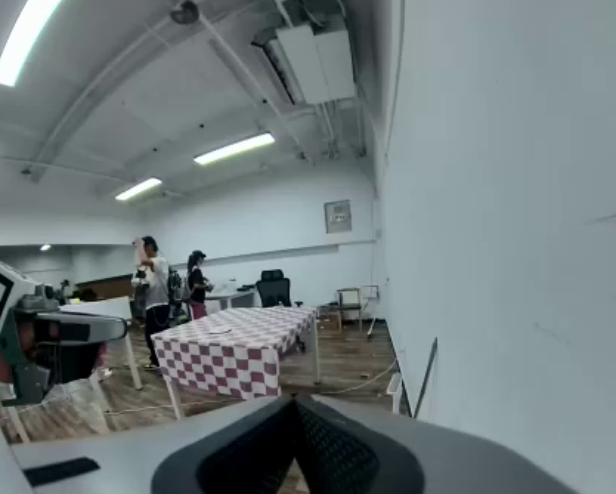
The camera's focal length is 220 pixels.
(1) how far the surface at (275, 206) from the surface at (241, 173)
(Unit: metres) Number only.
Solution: 1.03
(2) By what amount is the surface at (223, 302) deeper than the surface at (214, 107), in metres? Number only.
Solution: 1.54
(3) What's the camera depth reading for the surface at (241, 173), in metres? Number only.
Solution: 4.43
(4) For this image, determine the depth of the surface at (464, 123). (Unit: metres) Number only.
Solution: 0.53
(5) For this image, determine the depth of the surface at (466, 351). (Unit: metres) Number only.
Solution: 0.57
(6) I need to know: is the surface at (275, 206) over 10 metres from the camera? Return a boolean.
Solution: False
